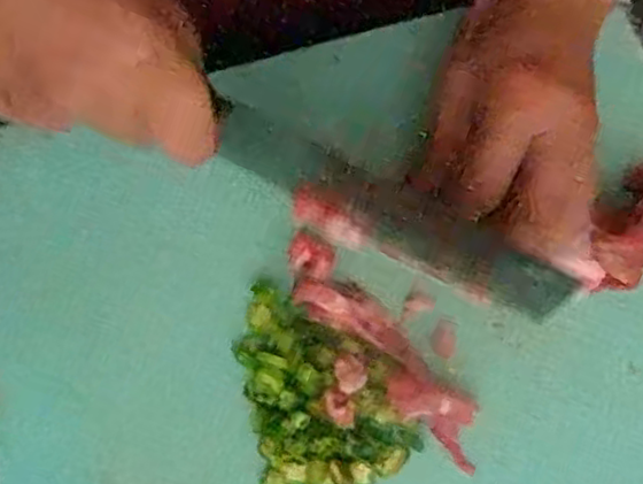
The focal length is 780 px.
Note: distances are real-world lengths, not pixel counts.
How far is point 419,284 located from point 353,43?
0.131m

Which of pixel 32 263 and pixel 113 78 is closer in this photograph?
pixel 113 78

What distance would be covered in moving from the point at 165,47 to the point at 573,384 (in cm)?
23.2

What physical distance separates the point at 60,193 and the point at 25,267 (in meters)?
0.040

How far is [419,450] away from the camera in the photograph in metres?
0.351

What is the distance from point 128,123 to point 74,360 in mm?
154

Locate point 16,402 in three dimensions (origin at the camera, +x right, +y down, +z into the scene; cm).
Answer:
(-14.5, 7.7, 38.4)

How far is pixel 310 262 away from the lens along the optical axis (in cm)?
37.2

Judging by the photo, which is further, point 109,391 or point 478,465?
point 109,391

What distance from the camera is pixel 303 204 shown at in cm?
34.9

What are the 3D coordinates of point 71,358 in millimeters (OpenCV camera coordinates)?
(-121, 56, 389)

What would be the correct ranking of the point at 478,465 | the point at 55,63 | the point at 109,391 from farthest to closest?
the point at 109,391
the point at 478,465
the point at 55,63

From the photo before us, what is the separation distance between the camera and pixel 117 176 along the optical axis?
0.407 meters

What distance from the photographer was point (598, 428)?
35.0 centimetres

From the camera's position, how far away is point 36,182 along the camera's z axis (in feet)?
1.332

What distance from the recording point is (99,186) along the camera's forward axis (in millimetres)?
406

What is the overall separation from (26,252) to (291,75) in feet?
0.524

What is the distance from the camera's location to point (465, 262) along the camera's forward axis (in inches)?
12.94

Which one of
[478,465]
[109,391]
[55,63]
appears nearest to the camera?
[55,63]

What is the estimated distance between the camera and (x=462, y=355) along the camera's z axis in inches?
14.21

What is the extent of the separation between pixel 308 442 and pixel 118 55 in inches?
7.06

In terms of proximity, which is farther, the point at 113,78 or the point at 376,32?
the point at 376,32

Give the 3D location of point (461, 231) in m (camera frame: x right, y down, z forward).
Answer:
(0.060, -0.004, 0.331)
